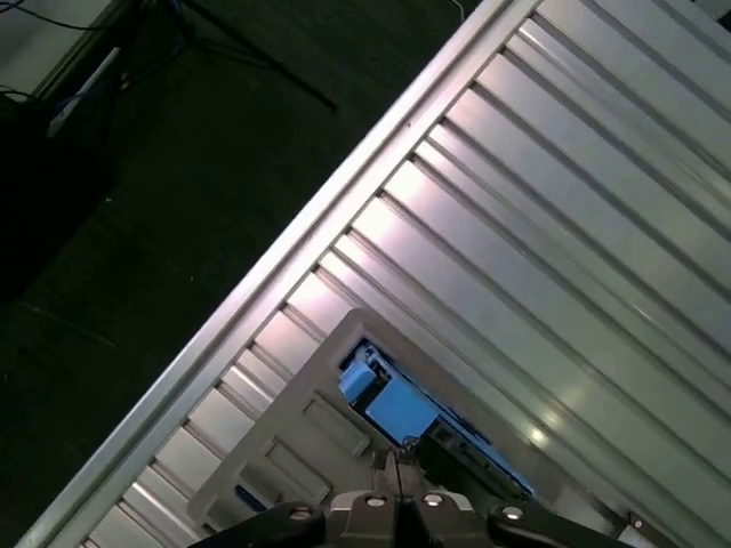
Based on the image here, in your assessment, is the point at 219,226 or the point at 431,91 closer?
the point at 431,91

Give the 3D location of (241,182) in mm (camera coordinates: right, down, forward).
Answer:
(-312, -244, 1138)

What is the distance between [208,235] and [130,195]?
23.0 cm

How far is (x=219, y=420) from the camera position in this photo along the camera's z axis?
350 mm

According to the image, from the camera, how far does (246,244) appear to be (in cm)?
112.2

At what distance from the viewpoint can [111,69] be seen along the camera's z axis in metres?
0.96

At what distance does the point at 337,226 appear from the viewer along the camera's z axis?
35.9cm

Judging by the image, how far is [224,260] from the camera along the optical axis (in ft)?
3.68

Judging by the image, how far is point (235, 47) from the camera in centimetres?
112.0

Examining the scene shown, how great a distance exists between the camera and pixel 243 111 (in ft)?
3.78

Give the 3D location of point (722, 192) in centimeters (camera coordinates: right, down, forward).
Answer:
(28.9, -7.0, 36.1)

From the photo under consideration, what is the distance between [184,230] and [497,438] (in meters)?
0.99

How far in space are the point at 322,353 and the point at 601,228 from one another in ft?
0.80

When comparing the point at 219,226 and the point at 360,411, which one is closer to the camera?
the point at 360,411

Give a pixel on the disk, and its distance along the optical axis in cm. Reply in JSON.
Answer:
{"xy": [400, 414], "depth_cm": 20.2}

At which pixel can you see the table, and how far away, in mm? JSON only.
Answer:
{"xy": [548, 206], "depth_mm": 362}

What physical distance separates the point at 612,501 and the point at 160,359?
1035mm

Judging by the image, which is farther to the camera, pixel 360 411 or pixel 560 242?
pixel 560 242

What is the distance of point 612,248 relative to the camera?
360 mm
